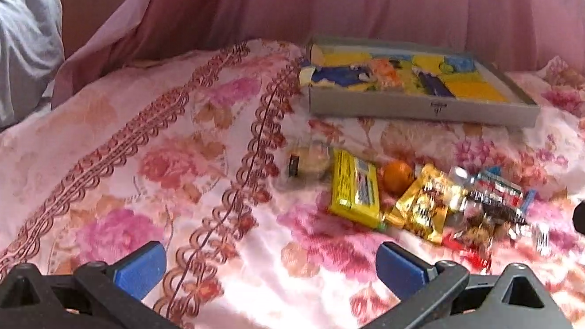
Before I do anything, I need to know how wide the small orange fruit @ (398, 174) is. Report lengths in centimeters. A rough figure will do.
4 cm
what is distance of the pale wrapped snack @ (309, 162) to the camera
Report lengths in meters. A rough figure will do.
0.36 m
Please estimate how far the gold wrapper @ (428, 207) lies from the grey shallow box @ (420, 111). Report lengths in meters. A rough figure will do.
0.14 m
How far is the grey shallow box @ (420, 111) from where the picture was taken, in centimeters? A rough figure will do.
39 cm
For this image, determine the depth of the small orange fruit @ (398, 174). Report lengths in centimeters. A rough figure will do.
34 cm
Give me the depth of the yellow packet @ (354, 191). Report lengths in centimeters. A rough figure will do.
32 cm
